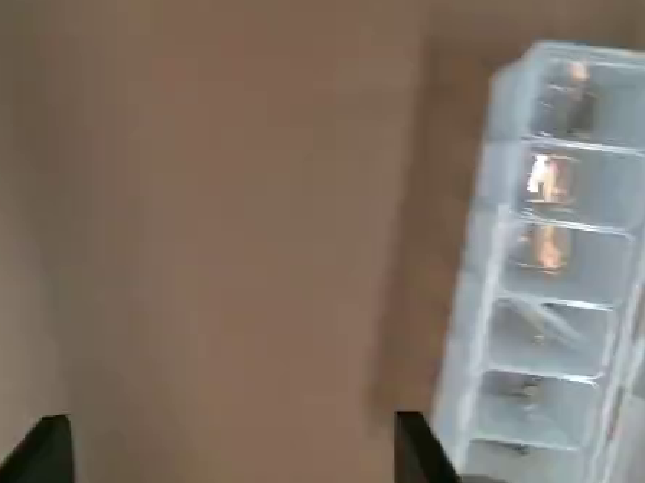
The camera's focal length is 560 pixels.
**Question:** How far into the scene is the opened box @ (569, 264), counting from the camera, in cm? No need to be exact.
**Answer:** 47 cm

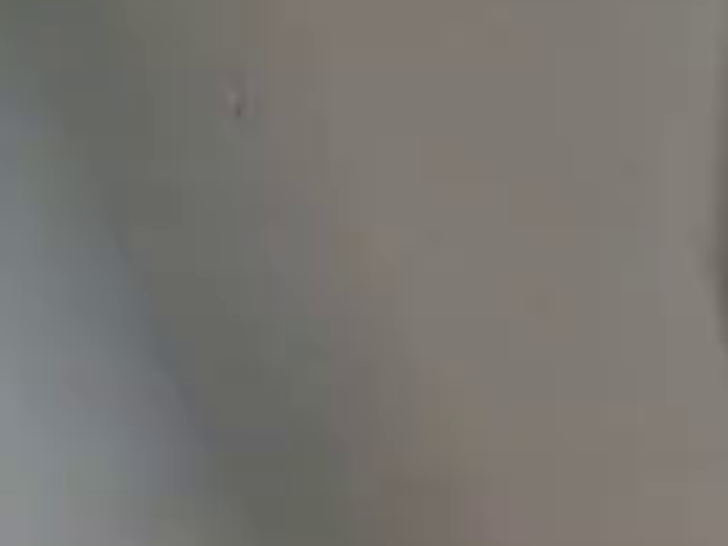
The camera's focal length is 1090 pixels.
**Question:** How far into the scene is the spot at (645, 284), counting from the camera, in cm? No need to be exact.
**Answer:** 52 cm

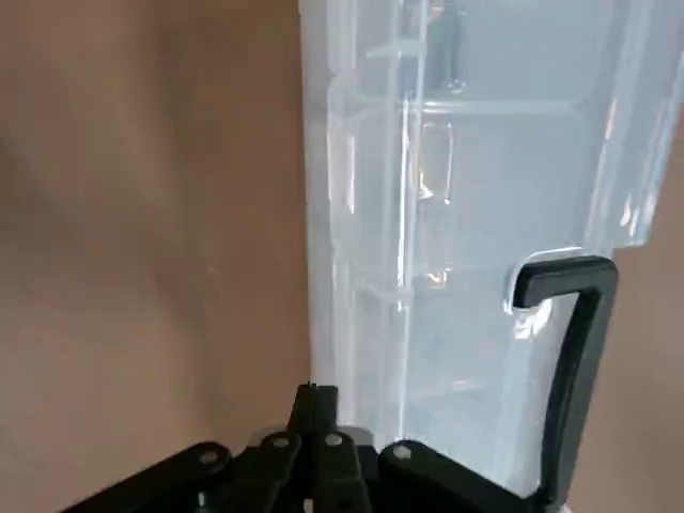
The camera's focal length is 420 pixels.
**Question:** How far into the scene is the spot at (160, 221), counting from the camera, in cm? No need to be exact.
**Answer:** 22 cm

